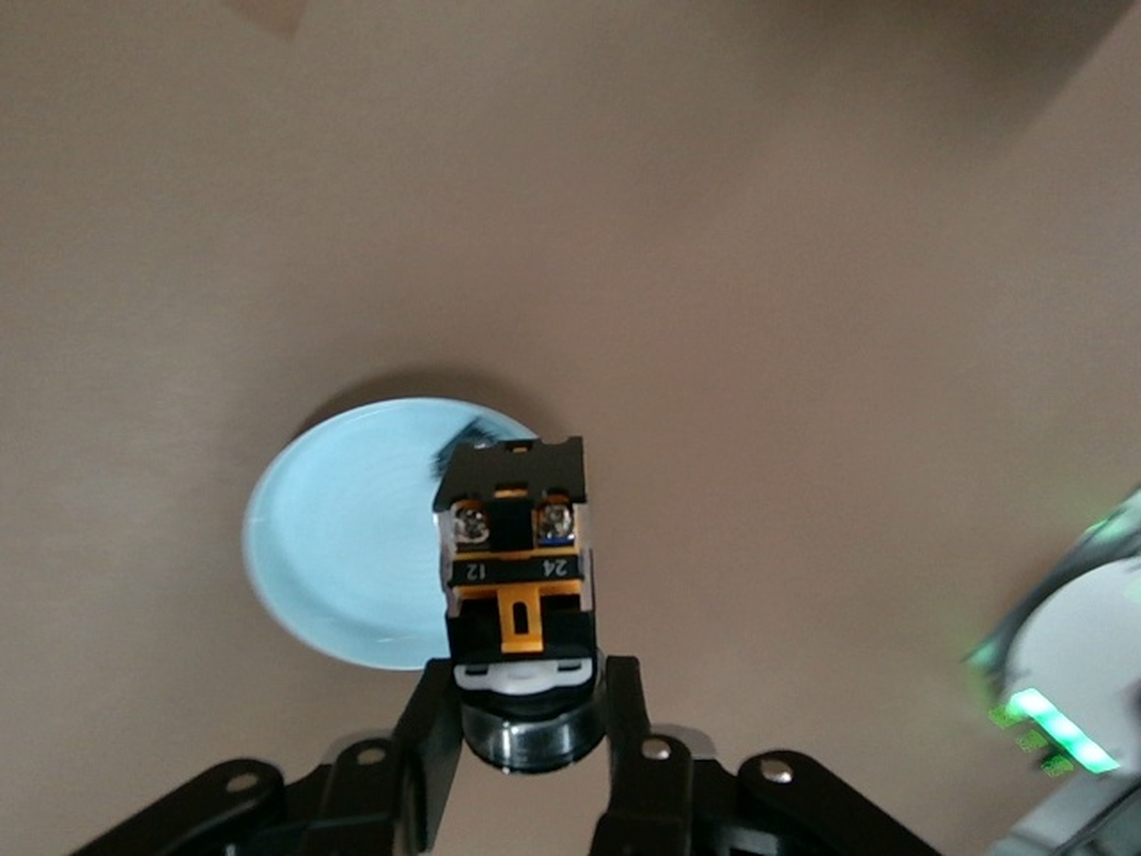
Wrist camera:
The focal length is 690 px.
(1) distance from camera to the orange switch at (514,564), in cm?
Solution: Estimated at 12.9 centimetres.
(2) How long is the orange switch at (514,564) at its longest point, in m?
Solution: Looks like 0.070 metres.
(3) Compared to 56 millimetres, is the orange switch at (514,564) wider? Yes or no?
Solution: No
